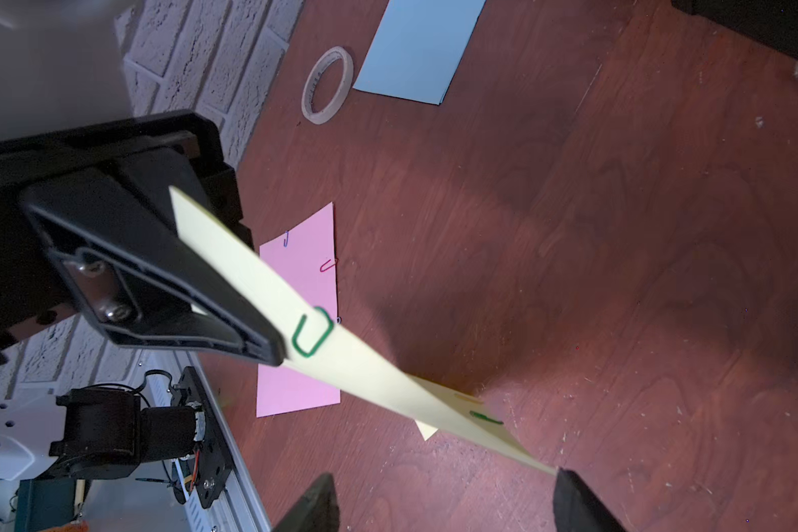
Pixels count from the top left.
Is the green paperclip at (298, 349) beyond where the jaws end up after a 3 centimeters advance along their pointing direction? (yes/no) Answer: Yes.
